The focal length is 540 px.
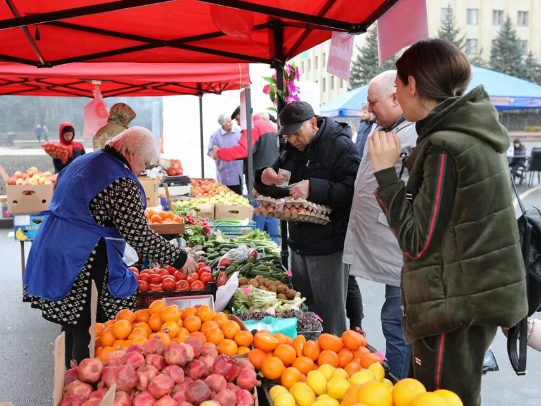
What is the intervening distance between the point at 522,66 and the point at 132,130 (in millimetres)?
45306

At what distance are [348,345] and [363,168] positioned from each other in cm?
122

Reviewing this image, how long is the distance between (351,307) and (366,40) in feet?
143

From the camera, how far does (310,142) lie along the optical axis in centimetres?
355

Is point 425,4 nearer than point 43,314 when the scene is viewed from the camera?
Yes

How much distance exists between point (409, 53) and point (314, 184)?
1.57m

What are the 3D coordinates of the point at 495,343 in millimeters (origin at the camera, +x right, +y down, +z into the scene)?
(1882, 1177, 4517)

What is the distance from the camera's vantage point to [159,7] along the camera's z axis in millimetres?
3431

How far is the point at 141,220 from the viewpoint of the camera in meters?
2.96

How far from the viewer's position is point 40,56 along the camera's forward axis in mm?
4097

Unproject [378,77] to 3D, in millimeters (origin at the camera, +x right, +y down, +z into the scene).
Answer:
(612, -711, 3041)

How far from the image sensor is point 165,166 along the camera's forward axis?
833cm

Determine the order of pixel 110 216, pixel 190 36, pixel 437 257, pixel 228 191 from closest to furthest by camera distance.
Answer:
pixel 437 257 → pixel 110 216 → pixel 190 36 → pixel 228 191

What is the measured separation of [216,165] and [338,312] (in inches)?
241

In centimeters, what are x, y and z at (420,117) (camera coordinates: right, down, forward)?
(51, -29, 183)

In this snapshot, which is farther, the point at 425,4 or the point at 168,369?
the point at 425,4

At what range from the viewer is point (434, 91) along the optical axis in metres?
1.76

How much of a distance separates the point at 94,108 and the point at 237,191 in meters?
3.13

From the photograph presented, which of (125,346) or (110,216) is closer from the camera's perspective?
(125,346)

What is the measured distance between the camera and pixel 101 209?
9.62ft

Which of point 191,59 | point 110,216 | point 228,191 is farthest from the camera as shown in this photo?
point 228,191

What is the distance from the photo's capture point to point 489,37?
53.8 m

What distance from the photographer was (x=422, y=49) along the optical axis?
1768mm
